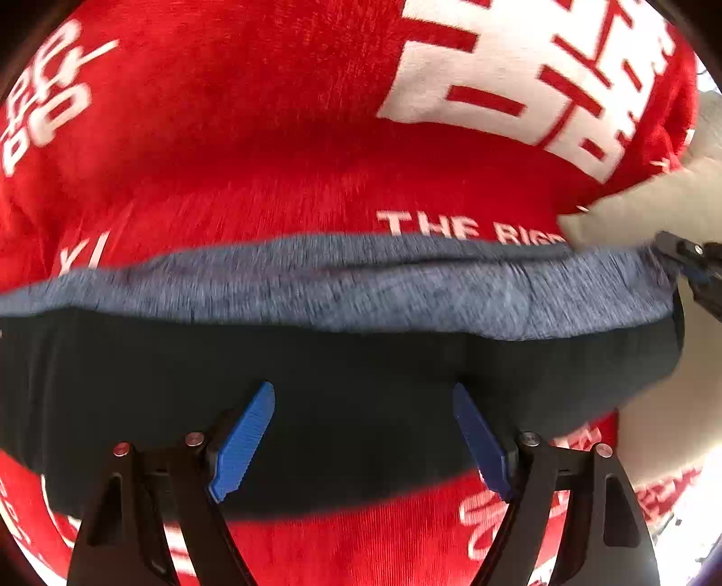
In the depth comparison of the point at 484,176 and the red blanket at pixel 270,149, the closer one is the red blanket at pixel 270,149.
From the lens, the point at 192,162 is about 0.167 m away.
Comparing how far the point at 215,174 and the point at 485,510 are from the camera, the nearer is the point at 485,510.
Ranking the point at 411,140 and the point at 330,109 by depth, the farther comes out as the point at 411,140.
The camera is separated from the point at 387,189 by 0.229 m.
